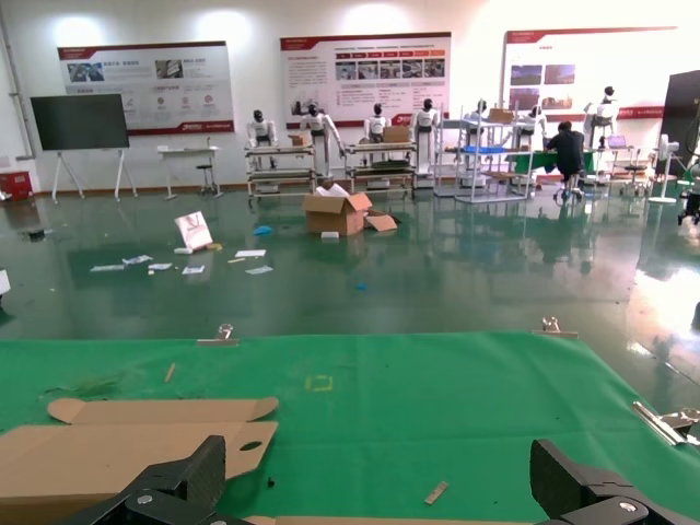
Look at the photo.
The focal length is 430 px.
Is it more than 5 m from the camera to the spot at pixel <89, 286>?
No.
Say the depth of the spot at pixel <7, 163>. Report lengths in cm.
I'd estimate 641.1 cm.
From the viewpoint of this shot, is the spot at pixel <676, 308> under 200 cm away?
No.
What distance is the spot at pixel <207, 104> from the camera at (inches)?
Depth: 263.6 in.
